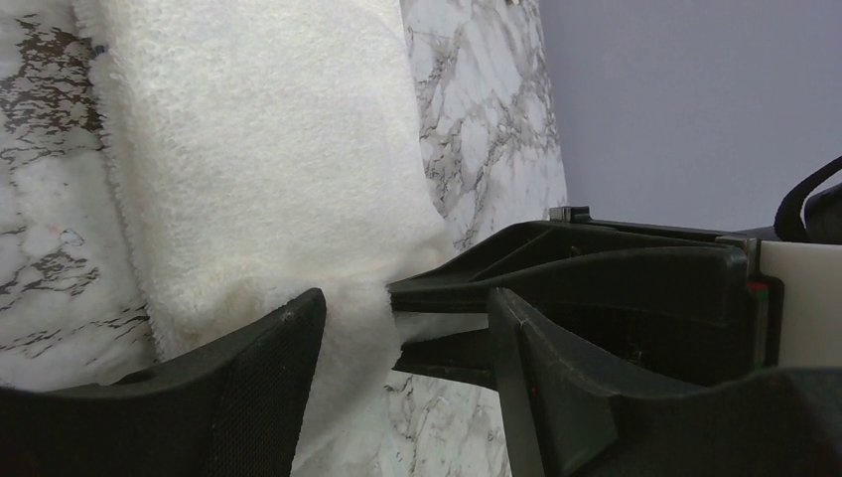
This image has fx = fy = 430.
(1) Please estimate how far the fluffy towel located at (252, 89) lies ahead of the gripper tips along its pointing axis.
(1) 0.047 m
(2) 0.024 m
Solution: (1)
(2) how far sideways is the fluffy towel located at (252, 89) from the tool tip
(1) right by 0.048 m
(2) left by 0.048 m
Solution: (2)
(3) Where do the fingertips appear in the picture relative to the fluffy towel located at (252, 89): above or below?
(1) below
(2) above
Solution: (1)
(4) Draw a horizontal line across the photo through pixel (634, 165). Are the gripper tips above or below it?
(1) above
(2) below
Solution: (2)
